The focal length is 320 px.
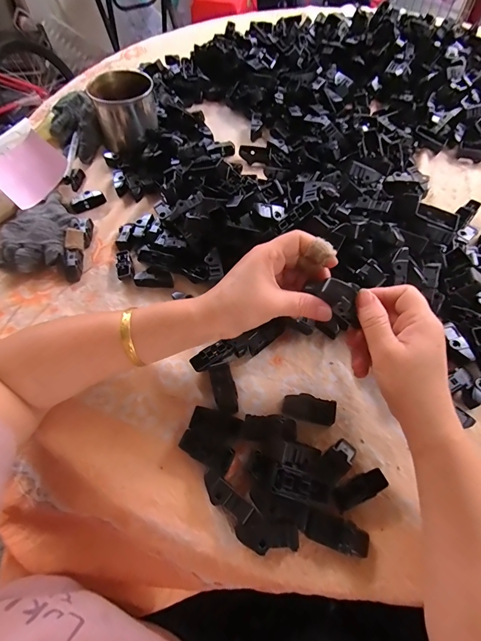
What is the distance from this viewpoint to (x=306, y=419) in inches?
12.30

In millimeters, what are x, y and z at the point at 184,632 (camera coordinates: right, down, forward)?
(-100, 559, 570)

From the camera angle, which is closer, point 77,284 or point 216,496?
point 216,496

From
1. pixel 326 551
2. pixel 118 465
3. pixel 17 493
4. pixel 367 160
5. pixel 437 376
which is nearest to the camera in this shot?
pixel 437 376

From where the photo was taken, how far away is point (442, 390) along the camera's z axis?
22.2 cm

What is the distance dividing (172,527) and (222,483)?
5.9cm

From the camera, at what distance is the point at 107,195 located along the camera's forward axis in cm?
47.1

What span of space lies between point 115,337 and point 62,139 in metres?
0.45

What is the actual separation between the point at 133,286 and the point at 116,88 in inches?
13.18

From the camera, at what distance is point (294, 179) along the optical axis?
0.44 metres

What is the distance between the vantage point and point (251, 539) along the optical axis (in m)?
0.25

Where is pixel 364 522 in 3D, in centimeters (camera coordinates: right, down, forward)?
(10.5, 17.2, 27.1)

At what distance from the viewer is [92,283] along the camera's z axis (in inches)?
15.66

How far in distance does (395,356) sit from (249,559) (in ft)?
0.66

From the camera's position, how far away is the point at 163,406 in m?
0.32

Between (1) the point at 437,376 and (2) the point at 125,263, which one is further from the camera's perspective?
(2) the point at 125,263

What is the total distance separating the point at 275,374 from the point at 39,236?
33.9 cm

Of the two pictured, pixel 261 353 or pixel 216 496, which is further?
pixel 261 353

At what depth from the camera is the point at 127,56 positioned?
2.341 ft

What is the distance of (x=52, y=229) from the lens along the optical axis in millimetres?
413

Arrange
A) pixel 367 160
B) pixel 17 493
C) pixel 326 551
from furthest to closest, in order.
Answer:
pixel 367 160, pixel 17 493, pixel 326 551

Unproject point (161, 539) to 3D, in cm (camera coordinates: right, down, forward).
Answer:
(-6.8, 18.9, 27.4)

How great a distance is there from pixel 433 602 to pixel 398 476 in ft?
0.28
